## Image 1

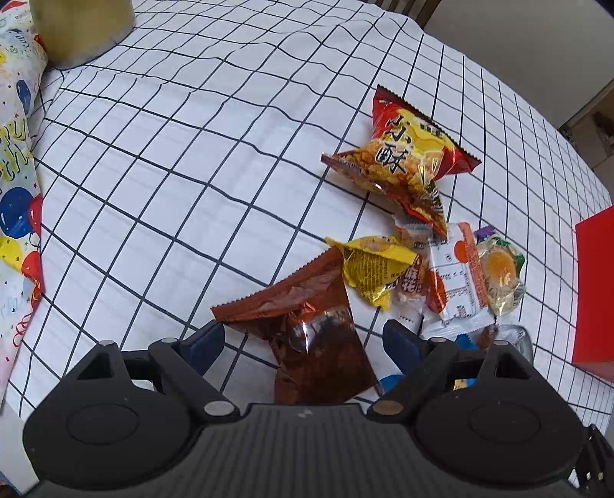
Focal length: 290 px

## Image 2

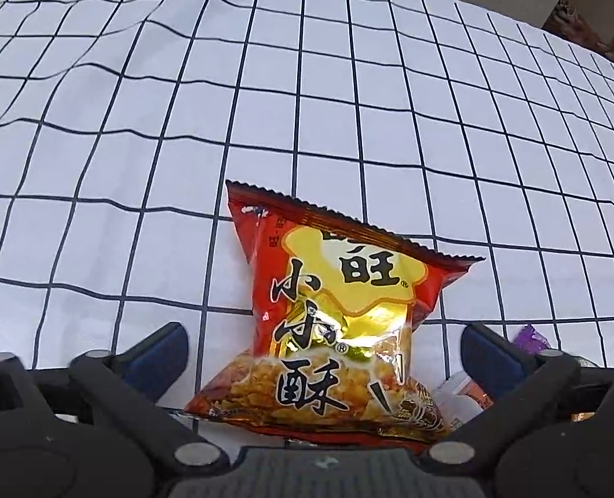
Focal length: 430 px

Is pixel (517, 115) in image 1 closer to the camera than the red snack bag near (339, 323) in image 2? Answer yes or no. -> no
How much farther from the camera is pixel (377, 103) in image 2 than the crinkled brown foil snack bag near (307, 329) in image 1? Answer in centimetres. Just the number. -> 13.0
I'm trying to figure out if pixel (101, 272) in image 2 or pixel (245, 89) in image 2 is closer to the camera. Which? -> pixel (101, 272) in image 2
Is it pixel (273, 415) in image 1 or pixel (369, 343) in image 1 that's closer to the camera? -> pixel (273, 415) in image 1
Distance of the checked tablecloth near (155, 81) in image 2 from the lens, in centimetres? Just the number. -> 24.4
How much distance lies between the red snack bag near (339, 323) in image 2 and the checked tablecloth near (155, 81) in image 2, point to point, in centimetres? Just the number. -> 19.7
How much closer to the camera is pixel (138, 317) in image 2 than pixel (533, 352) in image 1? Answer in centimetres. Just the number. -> 3.1
